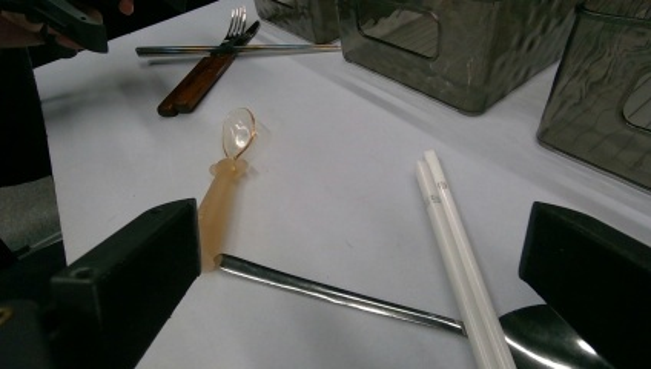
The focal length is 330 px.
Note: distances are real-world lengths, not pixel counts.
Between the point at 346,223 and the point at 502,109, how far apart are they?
0.139 metres

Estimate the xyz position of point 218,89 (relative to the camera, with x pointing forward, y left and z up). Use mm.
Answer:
(322, 103, 91)

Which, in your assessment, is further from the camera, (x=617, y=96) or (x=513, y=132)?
(x=513, y=132)

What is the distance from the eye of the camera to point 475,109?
0.736ft

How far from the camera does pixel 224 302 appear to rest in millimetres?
165

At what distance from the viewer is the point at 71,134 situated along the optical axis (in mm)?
313

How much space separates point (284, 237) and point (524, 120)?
17.1 centimetres

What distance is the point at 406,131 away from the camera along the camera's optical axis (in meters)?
0.229

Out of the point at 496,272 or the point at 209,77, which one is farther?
the point at 209,77

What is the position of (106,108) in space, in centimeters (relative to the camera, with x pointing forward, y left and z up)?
(33.7, 22.3, 7.8)

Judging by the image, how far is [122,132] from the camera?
0.978ft

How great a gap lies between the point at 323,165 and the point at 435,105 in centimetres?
9.6

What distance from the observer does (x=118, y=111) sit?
329mm

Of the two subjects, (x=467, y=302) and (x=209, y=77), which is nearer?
(x=467, y=302)

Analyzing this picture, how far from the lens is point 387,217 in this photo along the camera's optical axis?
182 mm

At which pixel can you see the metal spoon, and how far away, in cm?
(338, 294), 15.7 cm

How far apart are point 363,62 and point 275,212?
169 millimetres

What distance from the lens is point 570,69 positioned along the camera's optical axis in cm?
16.6
